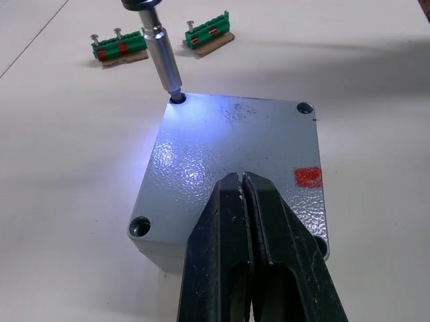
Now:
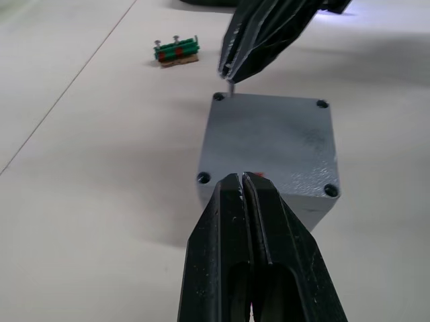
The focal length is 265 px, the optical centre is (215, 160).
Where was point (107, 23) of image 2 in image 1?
[38, 17]
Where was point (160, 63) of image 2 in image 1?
[102, 62]
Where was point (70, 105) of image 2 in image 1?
out of view
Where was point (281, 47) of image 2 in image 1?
moved
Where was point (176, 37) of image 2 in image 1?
[117, 31]
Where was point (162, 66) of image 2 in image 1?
[104, 66]
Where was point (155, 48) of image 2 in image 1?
[93, 45]
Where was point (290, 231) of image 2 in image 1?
on the gripper
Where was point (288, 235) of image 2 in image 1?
on the gripper
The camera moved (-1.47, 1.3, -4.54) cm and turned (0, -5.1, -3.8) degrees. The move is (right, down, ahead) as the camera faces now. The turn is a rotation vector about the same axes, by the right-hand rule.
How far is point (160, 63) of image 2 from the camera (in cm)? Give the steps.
In image 1: (102, 62)
Lens distortion: small
Corrected for the turn = (102, 62) rotated by (0, 5.1, 3.8) degrees = (135, 59)
Disparity in x = 135 - 160 = -25 px
Pixels from centre = 135 - 215 = -80 px
Depth = (focal length * move right - pixels from centre * move ahead) / disparity = (265 * (-1.47) - (-80) * (-4.54)) / (-25) = (-389.55 - 363.2) / (-25) = -752.75 / (-25) = 30.1 cm
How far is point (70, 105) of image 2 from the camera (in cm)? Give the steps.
In image 1: out of view, so can't triangulate
Estimated depth: about 27.0 cm
